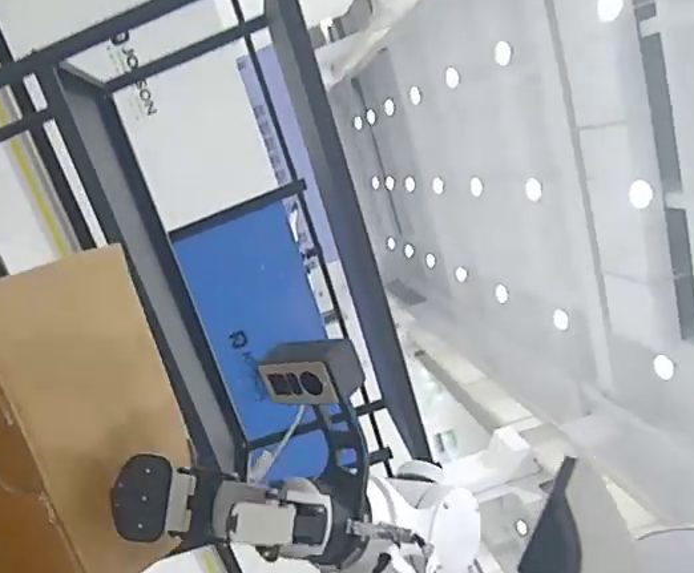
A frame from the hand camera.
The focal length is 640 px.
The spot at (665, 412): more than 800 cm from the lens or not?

No.

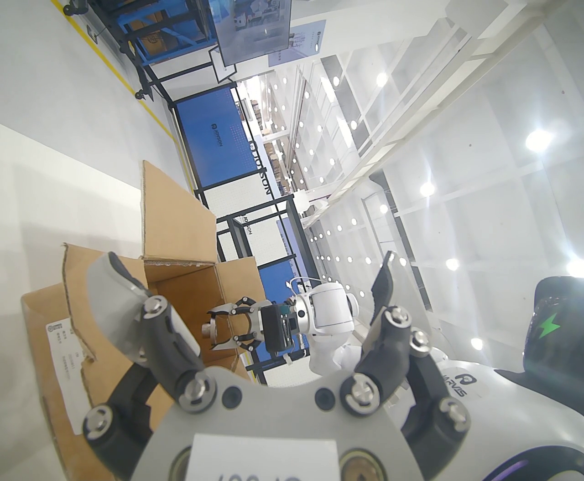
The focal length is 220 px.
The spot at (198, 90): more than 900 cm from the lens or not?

No.

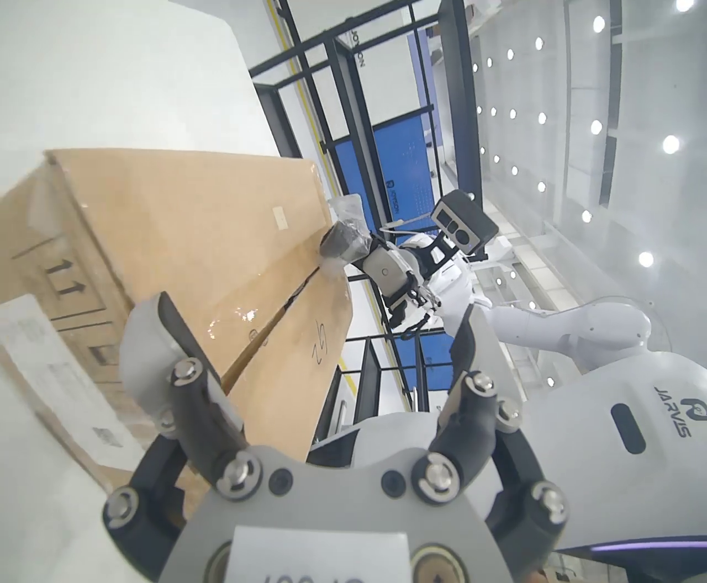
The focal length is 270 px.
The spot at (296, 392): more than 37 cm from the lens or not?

No.

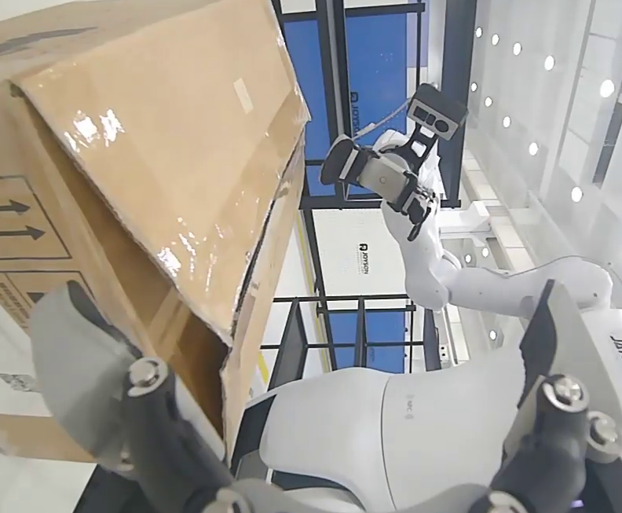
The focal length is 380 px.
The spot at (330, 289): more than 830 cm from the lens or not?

No.

